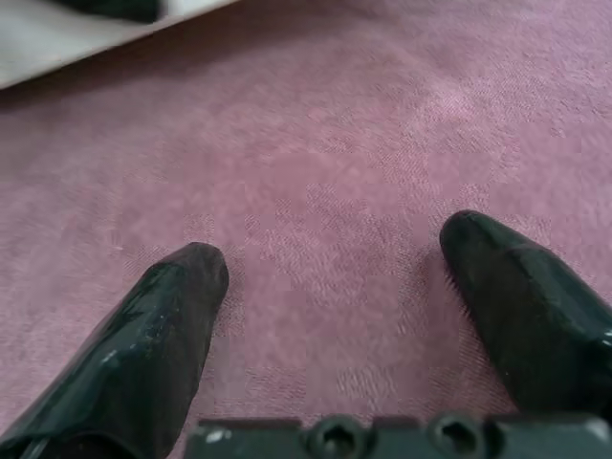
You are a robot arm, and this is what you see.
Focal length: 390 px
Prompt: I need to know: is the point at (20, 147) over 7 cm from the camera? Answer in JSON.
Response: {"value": true}

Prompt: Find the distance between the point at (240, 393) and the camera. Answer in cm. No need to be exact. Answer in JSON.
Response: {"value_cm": 9}

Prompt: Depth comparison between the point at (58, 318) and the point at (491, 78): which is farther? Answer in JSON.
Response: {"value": "point at (491, 78)"}

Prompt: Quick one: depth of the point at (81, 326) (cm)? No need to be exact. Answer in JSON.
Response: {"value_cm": 12}

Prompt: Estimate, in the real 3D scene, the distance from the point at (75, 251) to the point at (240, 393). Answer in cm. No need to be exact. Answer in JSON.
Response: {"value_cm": 8}

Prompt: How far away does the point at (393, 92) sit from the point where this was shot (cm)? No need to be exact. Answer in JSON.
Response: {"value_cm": 15}

